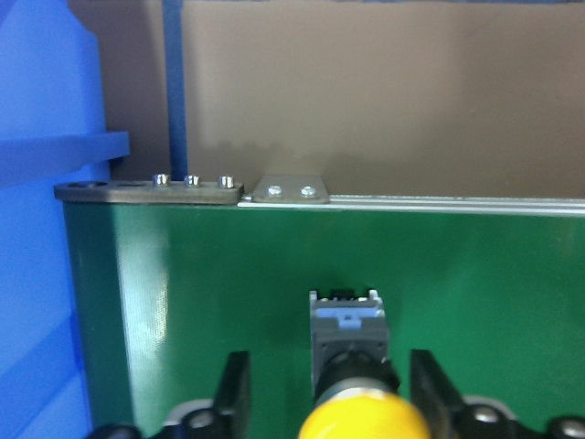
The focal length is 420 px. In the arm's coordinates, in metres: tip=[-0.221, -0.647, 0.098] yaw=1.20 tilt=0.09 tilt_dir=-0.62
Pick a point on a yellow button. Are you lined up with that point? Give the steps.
Yellow button: pixel (364, 415)
Spot straight below the gripper: (327, 373)
Offset right in the picture ≈ 0.009 m
Offset up in the picture ≈ 0.013 m (measured parallel to the ground, though from here the point appears below the landing spot)
Picture right, in the arm's axes = (cos(yaw), sin(yaw)) = (cos(1.20), sin(1.20)) = (0.362, 0.932)
Picture up, in the arm's axes = (-sin(yaw), cos(yaw)) = (-0.932, 0.362)
Move = offset right * picture right + offset up * picture up = 0.009 * (0.362, 0.932) + 0.013 * (-0.932, 0.362) = (-0.009, 0.013) m
New position = tip + move = (-0.221, -0.647) + (-0.009, 0.013) = (-0.230, -0.634) m
Length of the move = sqrt((-0.009)^2 + 0.013^2) = 0.016 m
Lined up (within 0.02 m)? 0.016 < 0.02, so yes
